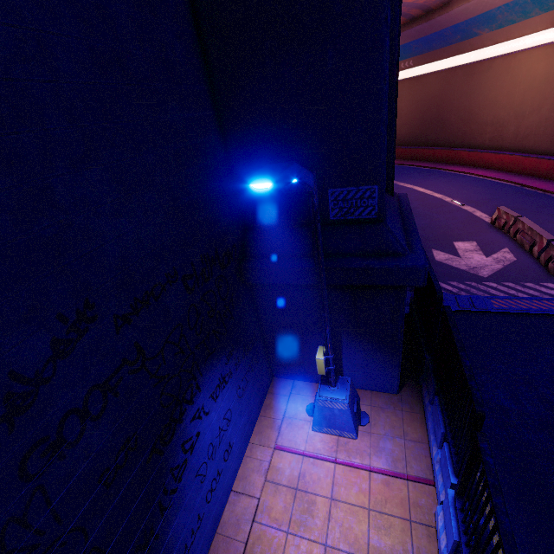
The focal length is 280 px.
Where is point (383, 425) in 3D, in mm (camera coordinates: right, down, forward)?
(2475, 3465, 6465)

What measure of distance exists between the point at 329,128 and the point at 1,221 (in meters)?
4.54

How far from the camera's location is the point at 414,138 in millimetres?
29688

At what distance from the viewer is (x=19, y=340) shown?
7.66 feet

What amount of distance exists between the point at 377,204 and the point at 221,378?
4484mm

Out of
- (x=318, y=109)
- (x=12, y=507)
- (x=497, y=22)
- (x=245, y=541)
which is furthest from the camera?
(x=497, y=22)

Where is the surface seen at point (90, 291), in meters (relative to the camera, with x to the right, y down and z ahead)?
(-1.96, 0.15, 2.91)

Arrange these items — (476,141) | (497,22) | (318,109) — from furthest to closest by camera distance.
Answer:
(476,141), (497,22), (318,109)

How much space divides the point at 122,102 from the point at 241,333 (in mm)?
4582

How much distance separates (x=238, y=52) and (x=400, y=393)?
8.08 metres

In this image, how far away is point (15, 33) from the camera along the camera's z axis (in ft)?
7.49

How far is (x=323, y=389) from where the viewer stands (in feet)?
20.8

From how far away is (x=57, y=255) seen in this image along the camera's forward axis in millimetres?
2607

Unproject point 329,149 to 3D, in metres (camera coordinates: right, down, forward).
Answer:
(0.93, -2.28, 4.94)

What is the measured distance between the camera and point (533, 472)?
5410 mm

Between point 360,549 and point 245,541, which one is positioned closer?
point 360,549

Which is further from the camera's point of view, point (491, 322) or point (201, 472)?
point (491, 322)

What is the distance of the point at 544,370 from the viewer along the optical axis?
7152mm

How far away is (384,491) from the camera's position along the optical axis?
5.39 meters

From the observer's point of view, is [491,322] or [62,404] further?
[491,322]

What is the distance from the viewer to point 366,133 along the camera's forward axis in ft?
15.3

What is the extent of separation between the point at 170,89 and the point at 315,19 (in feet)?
7.80

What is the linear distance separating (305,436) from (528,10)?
27.4 metres
